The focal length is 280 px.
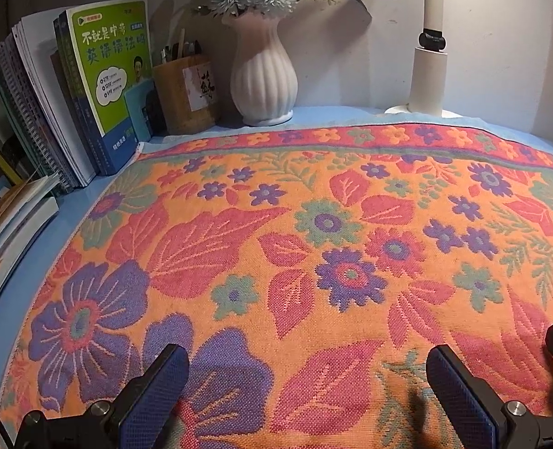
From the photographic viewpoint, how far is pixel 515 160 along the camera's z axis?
0.241m

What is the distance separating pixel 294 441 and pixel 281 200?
0.168 meters

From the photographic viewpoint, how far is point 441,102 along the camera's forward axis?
1.070ft

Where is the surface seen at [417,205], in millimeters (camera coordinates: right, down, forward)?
(108, -17, 199)

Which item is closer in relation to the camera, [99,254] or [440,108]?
[99,254]

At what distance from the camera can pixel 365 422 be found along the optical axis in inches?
3.67

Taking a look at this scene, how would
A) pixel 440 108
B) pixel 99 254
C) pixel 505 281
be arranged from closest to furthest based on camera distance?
1. pixel 505 281
2. pixel 99 254
3. pixel 440 108

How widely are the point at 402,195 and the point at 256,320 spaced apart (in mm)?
152

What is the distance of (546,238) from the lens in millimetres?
154

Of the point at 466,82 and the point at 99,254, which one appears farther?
the point at 466,82

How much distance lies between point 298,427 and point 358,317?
0.209 feet

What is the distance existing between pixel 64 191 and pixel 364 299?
442mm

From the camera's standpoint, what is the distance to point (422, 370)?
106mm

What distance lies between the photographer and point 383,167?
0.246 m

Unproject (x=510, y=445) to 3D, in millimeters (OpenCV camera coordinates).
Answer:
(56, 52, 34)

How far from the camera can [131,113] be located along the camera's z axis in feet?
1.244

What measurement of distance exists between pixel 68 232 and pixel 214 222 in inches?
8.04

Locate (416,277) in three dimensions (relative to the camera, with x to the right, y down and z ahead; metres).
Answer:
(0.082, 0.030, 0.148)

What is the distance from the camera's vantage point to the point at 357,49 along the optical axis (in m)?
0.369

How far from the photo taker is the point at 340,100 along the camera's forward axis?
43.0cm

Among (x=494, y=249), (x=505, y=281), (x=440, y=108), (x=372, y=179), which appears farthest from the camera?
(x=440, y=108)

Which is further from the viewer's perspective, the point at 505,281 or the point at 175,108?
the point at 175,108

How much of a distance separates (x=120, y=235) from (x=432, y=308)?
9.29 inches
